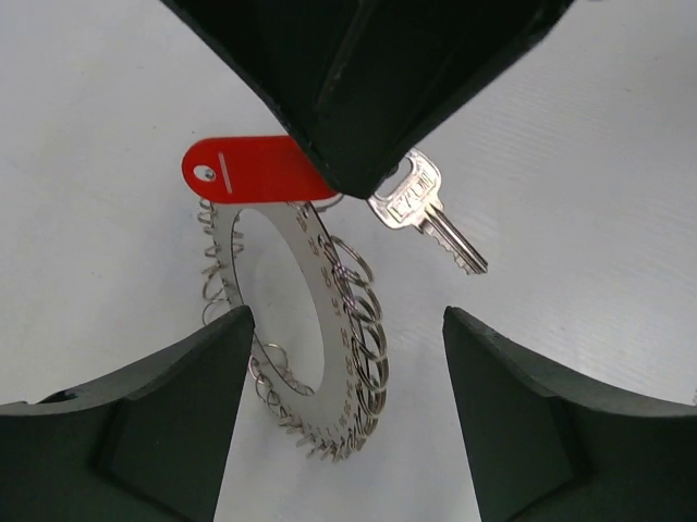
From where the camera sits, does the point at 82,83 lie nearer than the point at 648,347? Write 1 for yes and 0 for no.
0
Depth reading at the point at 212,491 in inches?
4.4
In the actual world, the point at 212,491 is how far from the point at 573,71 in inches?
11.6
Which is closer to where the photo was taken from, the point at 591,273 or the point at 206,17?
point at 206,17
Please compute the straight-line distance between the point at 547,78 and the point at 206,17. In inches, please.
10.1
